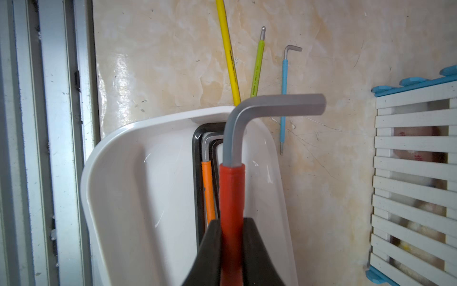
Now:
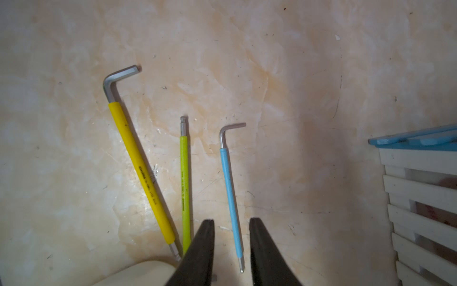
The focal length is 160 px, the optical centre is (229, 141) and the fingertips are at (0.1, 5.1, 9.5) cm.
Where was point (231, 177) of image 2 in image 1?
[286, 83]
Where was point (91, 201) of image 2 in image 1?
[185, 68]
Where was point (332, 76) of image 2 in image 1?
[358, 38]
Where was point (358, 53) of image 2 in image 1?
[375, 29]
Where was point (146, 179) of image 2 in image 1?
[232, 61]
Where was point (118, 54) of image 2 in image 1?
out of view
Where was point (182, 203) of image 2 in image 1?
[253, 89]
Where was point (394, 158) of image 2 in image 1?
[386, 102]
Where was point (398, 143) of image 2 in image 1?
[391, 90]
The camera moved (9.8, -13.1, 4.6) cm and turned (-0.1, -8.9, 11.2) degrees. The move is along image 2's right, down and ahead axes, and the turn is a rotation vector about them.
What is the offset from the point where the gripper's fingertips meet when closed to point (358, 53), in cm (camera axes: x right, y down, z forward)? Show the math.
Same point in image 1: (375, 29)
Lens distortion: small
Without the rotation = (375, 29) rotated by (0.1, 8.9, -11.2) degrees = (397, -23)
Shift in y = -23 − 53 = -76 px
Pixels from centre = -23 − 141 = -164 px
Depth = (focal length × move down − pixels from centre × move ahead) ÷ shift = (160 × (-13.1) − (-164) × 4.6) ÷ (-76) = (-2096 − (-754.4)) ÷ (-76) = -1341.6 ÷ (-76) = 17.7 cm
Right of the camera ≈ 14.3 cm
Down from the camera ≈ -9.0 cm
From the fingertips = (right, down, depth) − fingertips = (14.3, -9.0, 17.7) − (0.1, 5.1, 9.5) = (14.2, -14.1, 8.2) cm
Between the fingers? no
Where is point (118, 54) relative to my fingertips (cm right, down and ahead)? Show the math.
Same point in image 1: out of view, so can't triangulate
Depth by eye ≈ 16.2 cm
Right of the camera ≈ -11.2 cm
Down from the camera ≈ -8.2 cm
From the fingertips = (right, down, depth) − fingertips = (-11.2, -8.2, 16.2) − (0.1, 5.1, 9.5) = (-11.3, -13.3, 6.7) cm
Between the fingers? no
